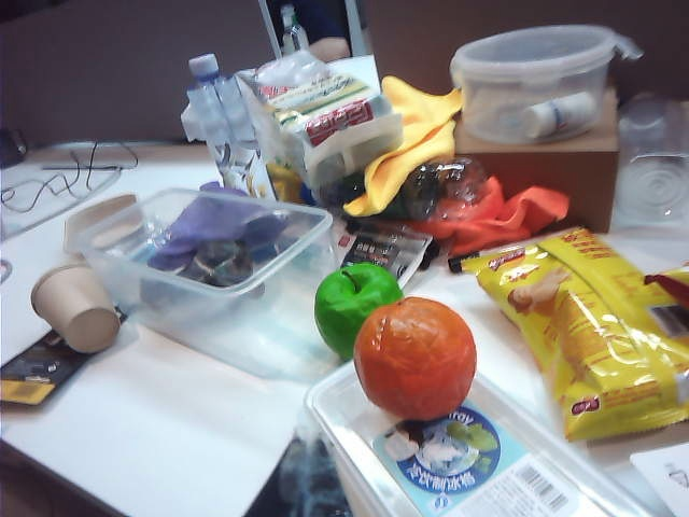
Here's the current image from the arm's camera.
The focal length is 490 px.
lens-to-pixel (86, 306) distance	50.2 centimetres.
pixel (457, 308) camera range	45.1 centimetres.
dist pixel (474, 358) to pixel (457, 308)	15.8 centimetres.
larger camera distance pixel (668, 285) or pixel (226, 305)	Pixel (226, 305).
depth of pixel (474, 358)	29.5 centimetres.
